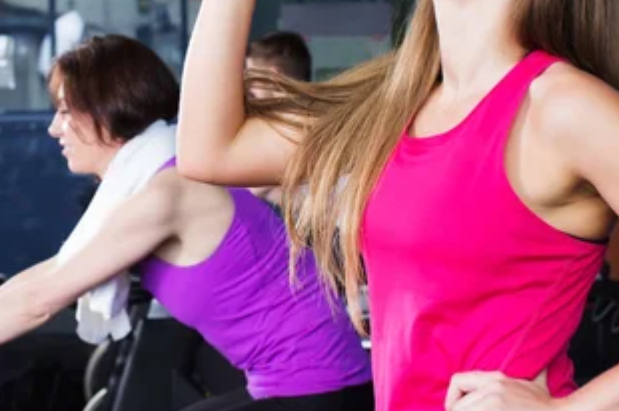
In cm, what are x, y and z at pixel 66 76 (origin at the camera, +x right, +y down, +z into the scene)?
(-47, -25, 279)

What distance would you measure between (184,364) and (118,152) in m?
1.69

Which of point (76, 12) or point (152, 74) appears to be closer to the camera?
point (152, 74)

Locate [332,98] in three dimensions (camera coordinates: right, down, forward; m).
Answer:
(0.03, -0.13, 1.80)

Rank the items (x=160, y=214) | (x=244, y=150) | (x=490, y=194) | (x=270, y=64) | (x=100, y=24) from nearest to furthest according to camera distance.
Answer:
(x=490, y=194) → (x=244, y=150) → (x=160, y=214) → (x=270, y=64) → (x=100, y=24)

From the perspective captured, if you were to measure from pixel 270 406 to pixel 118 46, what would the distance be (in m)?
0.80

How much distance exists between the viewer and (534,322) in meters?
1.41

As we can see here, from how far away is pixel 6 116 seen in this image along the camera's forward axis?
26.8ft

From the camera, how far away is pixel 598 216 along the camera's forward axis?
1.43m

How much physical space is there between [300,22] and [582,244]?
676cm

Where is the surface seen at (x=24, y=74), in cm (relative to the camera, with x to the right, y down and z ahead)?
(-160, -74, 814)

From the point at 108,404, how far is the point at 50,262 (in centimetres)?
191

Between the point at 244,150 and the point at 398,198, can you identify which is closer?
the point at 398,198

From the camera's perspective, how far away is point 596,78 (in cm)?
143

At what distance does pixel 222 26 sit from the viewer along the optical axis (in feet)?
5.36

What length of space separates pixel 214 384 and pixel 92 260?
2246mm

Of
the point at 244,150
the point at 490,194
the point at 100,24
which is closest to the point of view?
the point at 490,194

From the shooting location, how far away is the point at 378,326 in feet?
5.00

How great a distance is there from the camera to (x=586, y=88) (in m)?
1.40

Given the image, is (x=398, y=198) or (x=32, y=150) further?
(x=32, y=150)

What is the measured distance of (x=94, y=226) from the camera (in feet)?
8.24

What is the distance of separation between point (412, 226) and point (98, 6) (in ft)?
22.6

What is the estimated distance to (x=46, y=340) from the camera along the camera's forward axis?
7679 mm
